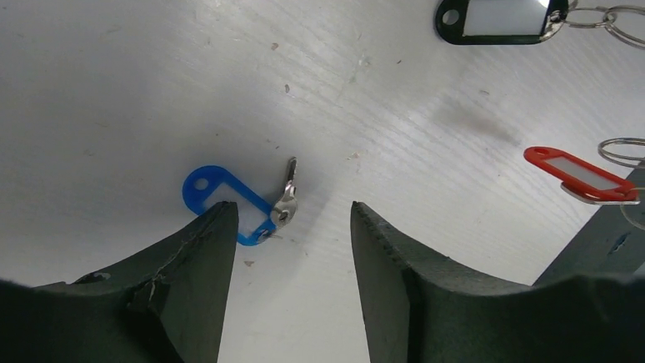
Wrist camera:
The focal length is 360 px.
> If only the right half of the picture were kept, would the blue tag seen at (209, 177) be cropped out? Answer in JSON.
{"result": "yes"}
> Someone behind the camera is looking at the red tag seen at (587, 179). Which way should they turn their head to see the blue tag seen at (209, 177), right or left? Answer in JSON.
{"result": "left"}
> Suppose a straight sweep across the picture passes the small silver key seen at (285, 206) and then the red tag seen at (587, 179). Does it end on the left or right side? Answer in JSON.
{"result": "right"}
